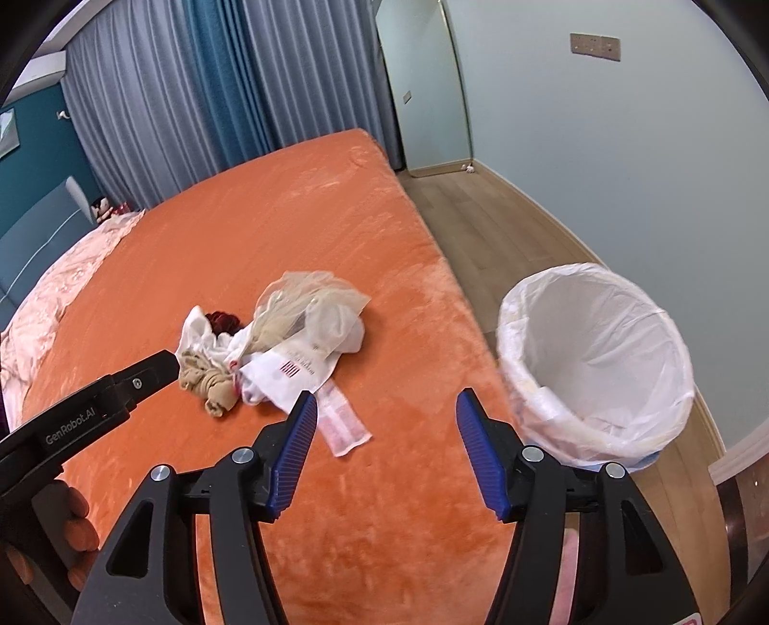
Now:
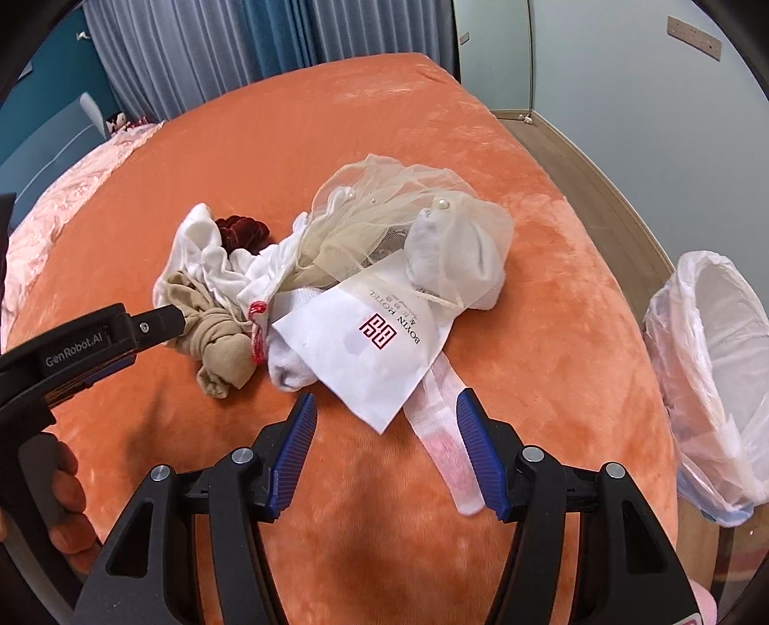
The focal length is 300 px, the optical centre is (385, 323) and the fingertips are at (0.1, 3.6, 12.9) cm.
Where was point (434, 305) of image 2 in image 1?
[318, 353]
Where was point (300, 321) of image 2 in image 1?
[252, 367]
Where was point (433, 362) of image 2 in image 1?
[323, 383]
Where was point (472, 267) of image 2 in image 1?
[333, 331]
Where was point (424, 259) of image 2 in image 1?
[310, 331]
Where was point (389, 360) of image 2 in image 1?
[295, 382]
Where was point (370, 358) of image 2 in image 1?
[285, 381]
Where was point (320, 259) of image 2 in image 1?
[261, 337]
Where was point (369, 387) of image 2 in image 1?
[284, 394]
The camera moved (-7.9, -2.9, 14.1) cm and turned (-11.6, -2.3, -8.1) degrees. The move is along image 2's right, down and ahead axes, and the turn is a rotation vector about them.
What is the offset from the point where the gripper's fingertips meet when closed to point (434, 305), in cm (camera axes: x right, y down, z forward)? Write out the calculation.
Match in image 1: (318, 353)
Lens distortion: small
Corrected for the turn = (318, 353) rotated by (11.6, 2.3, 8.1) degrees = (331, 283)
Disparity in x = 331 - 434 = -103 px
Pixels from centre = 331 - 385 = -54 px
Depth = (focal length · move right - pixels from centre · move ahead) / disparity = (300 · (-7.9) - (-54) · 14.1) / (-103) = (-2370 - (-761.4)) / (-103) = -1608.6 / (-103) = 15.6 cm
Right of the camera = (x - centre x) · depth / focal length = (434 - 385) · 15.6 / 300 = 2.5 cm
Down from the camera = (y - centre y) · depth / focal length = (305 - 323) · 15.6 / 300 = -0.9 cm
From the fingertips = (right, down, depth) - fingertips = (2.5, -0.9, 15.6) - (0.1, 3.6, 12.9) = (2.4, -4.5, 2.7) cm
Between the fingers? no
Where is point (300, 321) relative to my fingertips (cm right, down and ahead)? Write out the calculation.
Match in image 1: (252, 367)
Lens distortion: too large to triangulate
Depth by eye ≈ 13.5 cm
Right of the camera ≈ -4.0 cm
Down from the camera ≈ -0.1 cm
From the fingertips = (right, down, depth) - fingertips = (-4.0, -0.1, 13.5) - (0.1, 3.6, 12.9) = (-4.1, -3.7, 0.6) cm
Between the fingers? no
